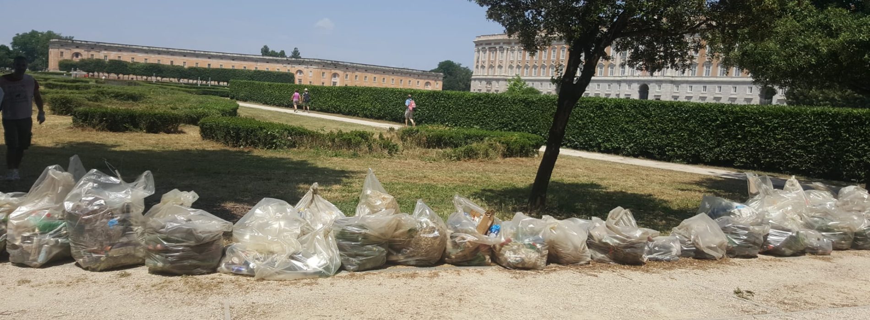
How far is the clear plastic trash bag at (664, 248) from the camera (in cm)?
627.7
